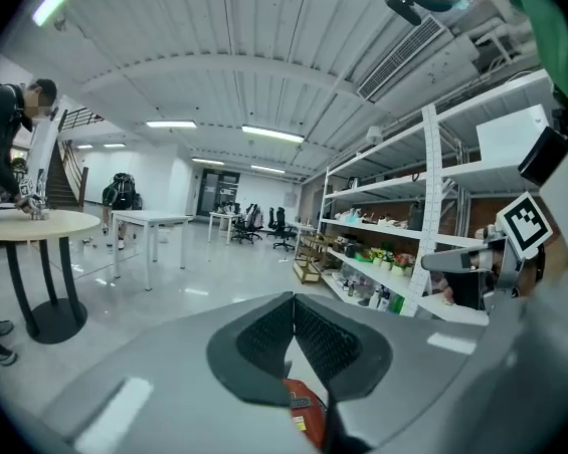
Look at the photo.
Which one is farther, camera-wise: point (153, 221) or point (224, 183)?
point (224, 183)
distance point (168, 201) and point (153, 221)
In metres, please.
3.88 m
Point (152, 244) and point (224, 183): distance? In metres, please.
3.60 m
Out of point (384, 191) and point (393, 141), which is closer in?
point (393, 141)
Does point (152, 244) lie farther from the camera than point (168, 201)? Answer yes or no.
no
Can you tell if point (176, 185) is more than 11 m away from the camera? Answer yes or no.
no
Find the distance between point (384, 191) and point (393, 141). In metres, please.
0.55 m
